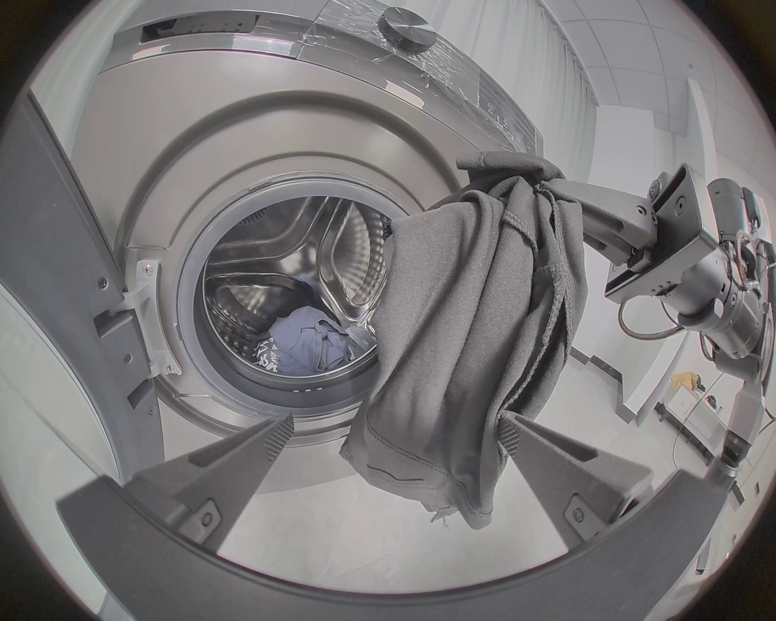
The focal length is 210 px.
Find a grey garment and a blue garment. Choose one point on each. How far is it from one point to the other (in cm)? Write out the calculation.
Grey garment: pixel (468, 323), depth ≈ 10.4 cm
Blue garment: pixel (307, 343), depth ≈ 39.0 cm
Difference across the image ≈ 20.6 cm
Depth difference = 39.0 - 10.4 = 28.6 cm
Straight-line distance = √(difference across the image² + depth difference²) = √(20.6² + 28.6²) = 35.2 cm
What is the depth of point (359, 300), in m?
0.597
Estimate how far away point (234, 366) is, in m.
0.256
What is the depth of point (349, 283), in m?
0.555
